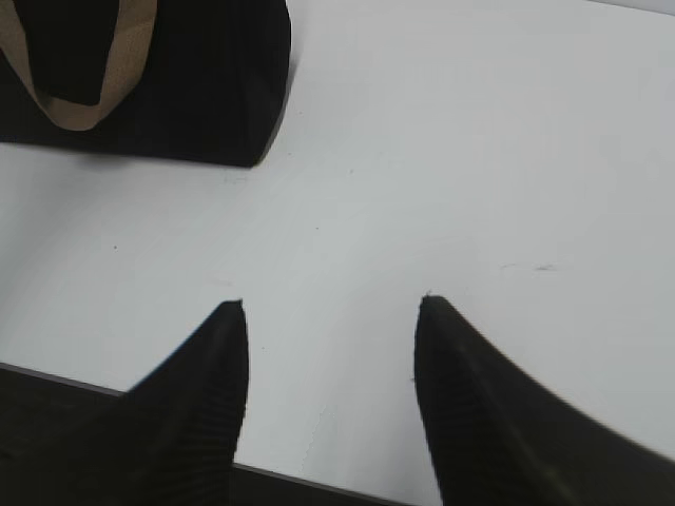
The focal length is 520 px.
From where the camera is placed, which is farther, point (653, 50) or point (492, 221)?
point (653, 50)

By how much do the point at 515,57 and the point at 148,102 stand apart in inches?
14.02

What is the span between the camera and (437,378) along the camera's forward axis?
103mm

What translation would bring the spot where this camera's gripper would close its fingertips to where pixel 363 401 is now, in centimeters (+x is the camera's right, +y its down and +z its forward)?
(1.6, 7.9, 20.2)

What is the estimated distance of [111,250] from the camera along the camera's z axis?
386 mm

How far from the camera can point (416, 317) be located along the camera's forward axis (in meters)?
0.36

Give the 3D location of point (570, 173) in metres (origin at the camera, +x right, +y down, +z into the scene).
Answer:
(0.193, -0.051, 0.436)

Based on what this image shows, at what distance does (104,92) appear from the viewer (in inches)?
14.43

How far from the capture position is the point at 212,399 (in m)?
0.09

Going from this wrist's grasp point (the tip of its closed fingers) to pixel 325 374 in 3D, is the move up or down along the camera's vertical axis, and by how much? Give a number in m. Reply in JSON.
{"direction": "down", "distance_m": 0.065}

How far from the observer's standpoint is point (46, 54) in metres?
0.37

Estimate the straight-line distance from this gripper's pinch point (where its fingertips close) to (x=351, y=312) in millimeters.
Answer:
239

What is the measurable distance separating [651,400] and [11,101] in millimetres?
500

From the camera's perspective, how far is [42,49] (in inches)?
14.43

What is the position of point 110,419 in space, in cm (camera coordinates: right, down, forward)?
(-3.2, 2.6, 7.4)

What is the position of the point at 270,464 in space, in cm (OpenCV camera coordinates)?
(-4.0, 13.3, 30.2)

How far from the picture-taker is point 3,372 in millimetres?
333

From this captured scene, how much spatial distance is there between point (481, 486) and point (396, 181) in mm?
360

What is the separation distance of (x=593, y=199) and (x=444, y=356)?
37.6 cm

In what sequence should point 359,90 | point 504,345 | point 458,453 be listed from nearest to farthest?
point 458,453, point 504,345, point 359,90

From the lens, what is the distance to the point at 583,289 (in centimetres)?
37.2

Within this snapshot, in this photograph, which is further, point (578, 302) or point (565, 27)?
point (565, 27)

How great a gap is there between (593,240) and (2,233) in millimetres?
447

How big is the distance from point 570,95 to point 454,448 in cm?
47.5

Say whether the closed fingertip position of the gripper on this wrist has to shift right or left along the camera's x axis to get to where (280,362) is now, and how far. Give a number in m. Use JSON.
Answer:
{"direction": "left", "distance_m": 0.038}

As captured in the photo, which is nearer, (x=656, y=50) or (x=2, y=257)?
(x=2, y=257)

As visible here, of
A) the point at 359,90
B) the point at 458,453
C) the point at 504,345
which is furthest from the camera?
the point at 359,90
